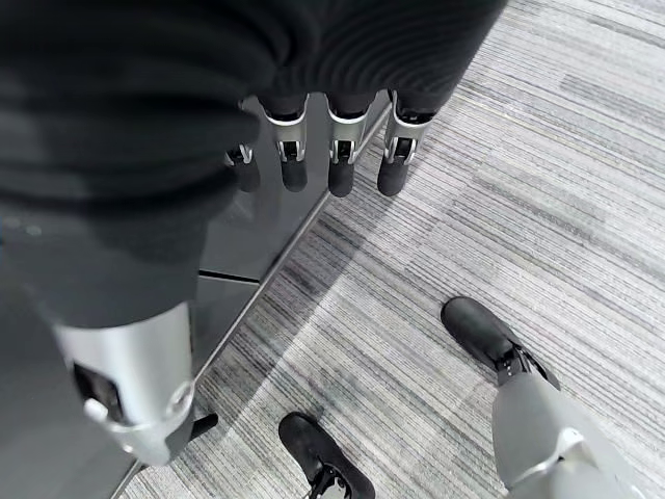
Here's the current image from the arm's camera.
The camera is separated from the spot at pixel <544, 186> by 53.8cm.
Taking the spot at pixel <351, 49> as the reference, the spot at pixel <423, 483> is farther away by 45.5cm.
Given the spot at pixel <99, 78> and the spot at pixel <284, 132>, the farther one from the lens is the spot at pixel <284, 132>.
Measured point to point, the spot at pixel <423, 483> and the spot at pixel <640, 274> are 45.4cm apart.
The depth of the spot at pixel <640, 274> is 48.3cm.
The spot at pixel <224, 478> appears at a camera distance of 60.5cm.
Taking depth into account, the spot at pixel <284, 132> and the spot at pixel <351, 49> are 8.7cm apart.
